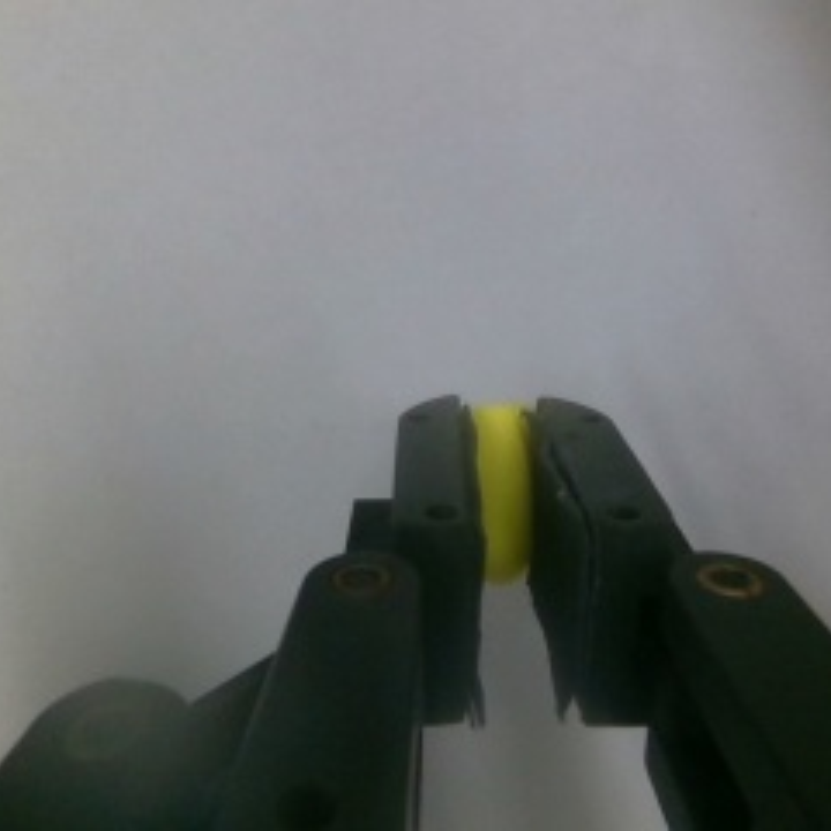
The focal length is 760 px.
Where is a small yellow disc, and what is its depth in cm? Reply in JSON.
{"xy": [500, 427], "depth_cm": 10.0}
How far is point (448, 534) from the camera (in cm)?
7.7
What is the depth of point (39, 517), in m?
0.14
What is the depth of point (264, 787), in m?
0.05
